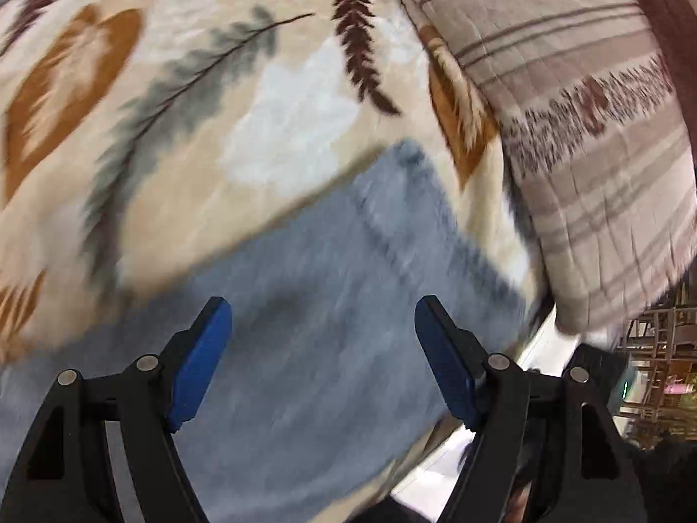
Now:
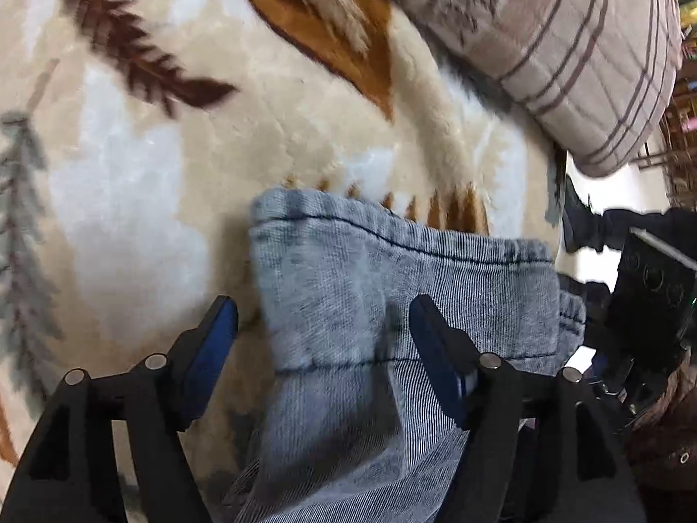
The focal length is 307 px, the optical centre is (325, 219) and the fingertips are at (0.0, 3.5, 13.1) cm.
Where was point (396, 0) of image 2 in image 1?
[501, 132]
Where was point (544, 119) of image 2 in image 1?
[548, 257]
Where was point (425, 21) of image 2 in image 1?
[509, 153]
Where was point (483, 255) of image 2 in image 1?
[485, 275]
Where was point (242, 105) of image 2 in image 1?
[397, 125]
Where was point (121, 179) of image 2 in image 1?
[312, 102]
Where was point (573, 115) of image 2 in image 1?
[569, 261]
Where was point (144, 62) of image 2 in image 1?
[362, 65]
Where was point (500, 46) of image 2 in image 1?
[543, 192]
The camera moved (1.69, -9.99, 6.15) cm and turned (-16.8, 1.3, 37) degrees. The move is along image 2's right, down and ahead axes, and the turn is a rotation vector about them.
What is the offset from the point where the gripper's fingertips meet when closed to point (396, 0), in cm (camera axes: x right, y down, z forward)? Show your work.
Match in image 1: (501, 132)
Lens distortion: too large to triangulate
Depth by eye ~ 13.7 cm
Right of the camera ~ 4.0 cm
Down from the camera ~ -12.4 cm
Offset = (right, down, depth) - fingertips = (4.0, -12.4, 13.7) - (0.0, 3.5, 13.1) = (4.0, -15.9, 0.6) cm
Between the fingers? no
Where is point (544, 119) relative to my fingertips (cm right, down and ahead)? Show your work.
Match in image 1: (548, 257)
Lens distortion: too large to triangulate
Depth by eye ~ 17.3 cm
Right of the camera ~ 16.0 cm
Down from the camera ~ -7.3 cm
Offset = (right, down, depth) - fingertips = (16.0, -7.3, 17.3) - (0.0, 3.5, 13.1) = (16.0, -10.8, 4.2) cm
Between the fingers? no
